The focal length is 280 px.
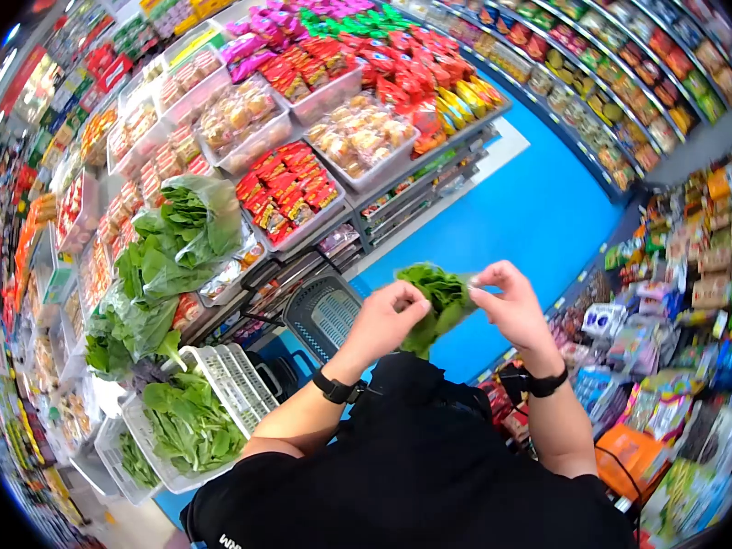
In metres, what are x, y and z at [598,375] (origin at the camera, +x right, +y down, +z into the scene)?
(0.908, 0.414, 0.770)

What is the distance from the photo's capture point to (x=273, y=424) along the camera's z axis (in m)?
0.391

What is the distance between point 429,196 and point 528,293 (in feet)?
3.947

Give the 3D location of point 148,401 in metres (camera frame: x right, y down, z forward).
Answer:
(-0.768, 0.453, 0.689)

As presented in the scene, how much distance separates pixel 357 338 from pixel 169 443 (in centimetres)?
103.0

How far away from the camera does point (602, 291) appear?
4.256 feet

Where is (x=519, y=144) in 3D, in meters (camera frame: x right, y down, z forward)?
(1.149, -0.969, 1.717)

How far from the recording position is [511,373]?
14.18 inches

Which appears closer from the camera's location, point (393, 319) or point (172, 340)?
point (393, 319)

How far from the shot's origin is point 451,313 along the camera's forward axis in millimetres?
455

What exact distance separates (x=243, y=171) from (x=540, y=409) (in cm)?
101.6

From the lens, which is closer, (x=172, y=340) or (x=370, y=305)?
(x=370, y=305)

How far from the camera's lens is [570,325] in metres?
1.247

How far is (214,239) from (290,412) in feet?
1.691

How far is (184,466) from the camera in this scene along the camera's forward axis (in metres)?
0.751

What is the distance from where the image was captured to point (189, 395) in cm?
75.6

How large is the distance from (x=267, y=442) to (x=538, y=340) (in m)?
0.412

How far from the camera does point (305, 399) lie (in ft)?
1.297

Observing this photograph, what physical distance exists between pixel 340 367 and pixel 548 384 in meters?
0.307

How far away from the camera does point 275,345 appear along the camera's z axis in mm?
1730
